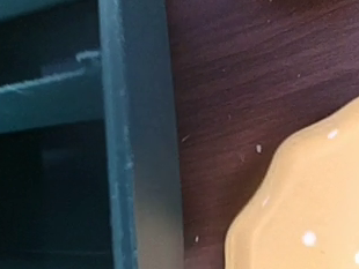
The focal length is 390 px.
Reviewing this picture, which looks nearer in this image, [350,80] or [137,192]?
[137,192]

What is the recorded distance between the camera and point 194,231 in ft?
0.682

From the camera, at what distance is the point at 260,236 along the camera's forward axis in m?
0.191

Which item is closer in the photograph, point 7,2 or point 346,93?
point 7,2

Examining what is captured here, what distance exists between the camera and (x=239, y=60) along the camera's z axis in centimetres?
21.6

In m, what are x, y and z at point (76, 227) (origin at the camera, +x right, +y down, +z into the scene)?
(-0.050, 0.047, 0.187)

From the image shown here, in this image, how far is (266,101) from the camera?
8.37 inches

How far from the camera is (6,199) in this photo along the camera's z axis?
19.3cm

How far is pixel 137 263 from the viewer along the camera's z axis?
0.269ft

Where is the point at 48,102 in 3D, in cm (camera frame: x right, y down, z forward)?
(-4.8, -1.2, 13.9)

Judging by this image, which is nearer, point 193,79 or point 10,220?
point 10,220

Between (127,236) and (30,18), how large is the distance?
164 millimetres

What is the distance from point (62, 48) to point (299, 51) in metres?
0.130

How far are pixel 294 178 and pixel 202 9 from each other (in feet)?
0.354

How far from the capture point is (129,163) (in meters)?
0.083

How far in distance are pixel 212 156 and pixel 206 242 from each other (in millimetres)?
46

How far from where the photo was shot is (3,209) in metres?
0.192
